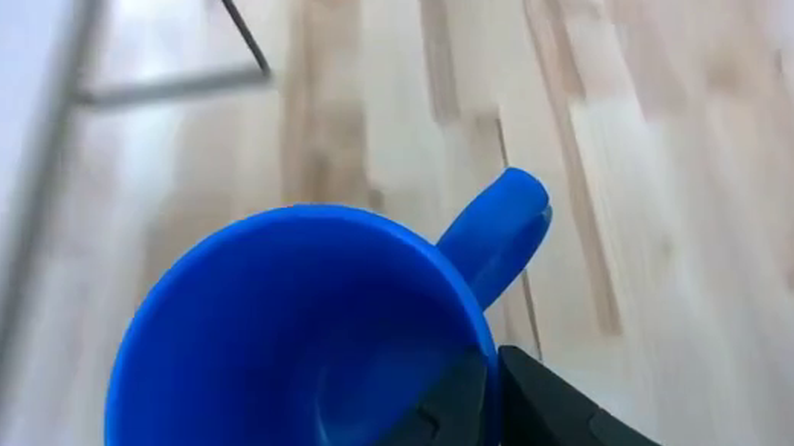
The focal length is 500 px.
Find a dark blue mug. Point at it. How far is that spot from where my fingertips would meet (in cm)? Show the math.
Where the fingertips would meet: pixel (490, 366), depth ≈ 11.0 cm
Dark blue mug: pixel (309, 319), depth ≈ 14.5 cm
Forward = object depth - fingertip depth = 14.5 - 11.0 = 3.5 cm
Right of the fingertips ≈ -5.0 cm
Down from the fingertips ≈ -0.7 cm
Total distance = √(forward² + right² + down²) = √(3.5² + (-5.0)² + (-0.7)²) = 6.1 cm
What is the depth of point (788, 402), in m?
0.233
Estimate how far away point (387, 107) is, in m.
0.329
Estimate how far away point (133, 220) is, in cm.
31.8
